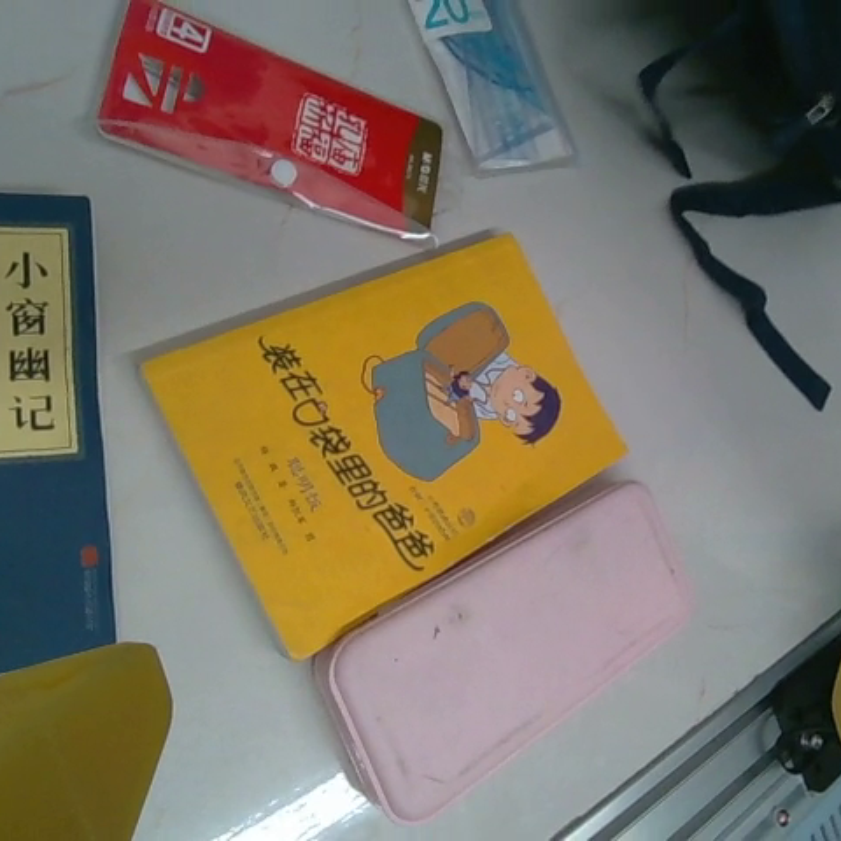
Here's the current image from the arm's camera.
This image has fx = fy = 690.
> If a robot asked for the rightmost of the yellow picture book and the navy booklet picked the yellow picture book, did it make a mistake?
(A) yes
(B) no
(B) no
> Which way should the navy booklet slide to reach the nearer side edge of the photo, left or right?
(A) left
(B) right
(A) left
